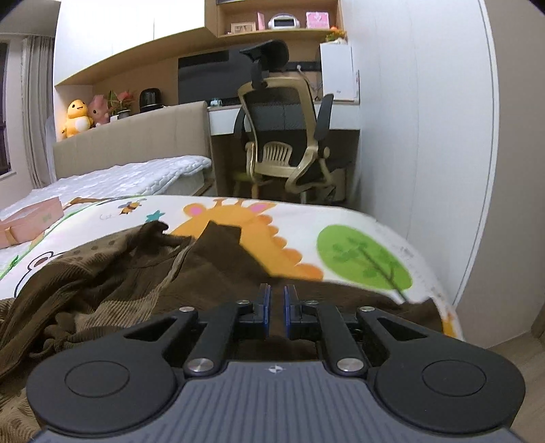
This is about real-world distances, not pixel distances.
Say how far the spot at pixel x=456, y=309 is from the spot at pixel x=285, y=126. 128.9 centimeters.
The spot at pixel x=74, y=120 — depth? 150.7 centimeters.
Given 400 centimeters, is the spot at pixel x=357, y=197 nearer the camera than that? Yes.
